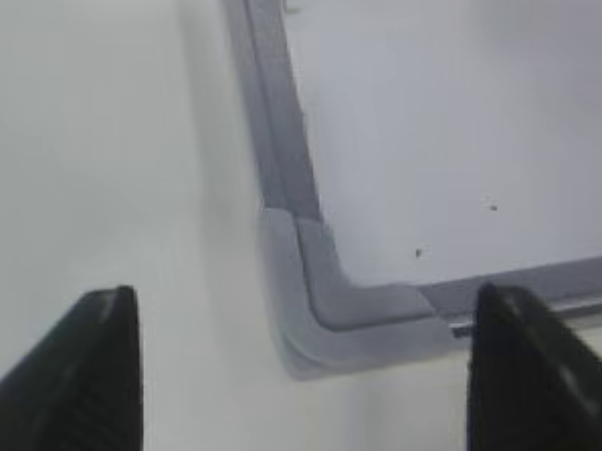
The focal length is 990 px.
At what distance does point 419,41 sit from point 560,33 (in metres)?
0.047

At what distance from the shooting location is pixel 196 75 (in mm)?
314

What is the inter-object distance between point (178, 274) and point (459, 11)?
12.5 cm

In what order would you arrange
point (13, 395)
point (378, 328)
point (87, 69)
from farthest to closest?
1. point (87, 69)
2. point (378, 328)
3. point (13, 395)

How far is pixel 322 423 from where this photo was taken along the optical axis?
286 mm

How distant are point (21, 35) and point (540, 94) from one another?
0.549 ft

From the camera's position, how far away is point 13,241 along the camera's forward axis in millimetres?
296

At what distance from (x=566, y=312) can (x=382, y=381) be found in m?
0.056

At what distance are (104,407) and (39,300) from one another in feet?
0.645

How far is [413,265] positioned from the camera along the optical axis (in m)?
0.296

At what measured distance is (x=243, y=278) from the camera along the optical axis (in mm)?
296

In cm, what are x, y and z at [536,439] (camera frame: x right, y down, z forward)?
(2.2, 2.0, 9.7)

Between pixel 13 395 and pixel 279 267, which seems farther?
pixel 279 267

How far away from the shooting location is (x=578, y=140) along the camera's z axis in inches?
12.21

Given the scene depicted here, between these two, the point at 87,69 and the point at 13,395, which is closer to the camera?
the point at 13,395

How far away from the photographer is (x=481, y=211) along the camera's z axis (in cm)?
30.2

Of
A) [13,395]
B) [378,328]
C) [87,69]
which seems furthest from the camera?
[87,69]

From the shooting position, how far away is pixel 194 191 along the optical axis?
11.92 inches

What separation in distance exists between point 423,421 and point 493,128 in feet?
0.298

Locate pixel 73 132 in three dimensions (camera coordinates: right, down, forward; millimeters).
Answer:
(-71, -29, 306)

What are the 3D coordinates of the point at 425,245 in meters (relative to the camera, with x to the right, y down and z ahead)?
(0.037, 0.006, 0.298)

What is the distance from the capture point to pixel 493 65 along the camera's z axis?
1.037 feet
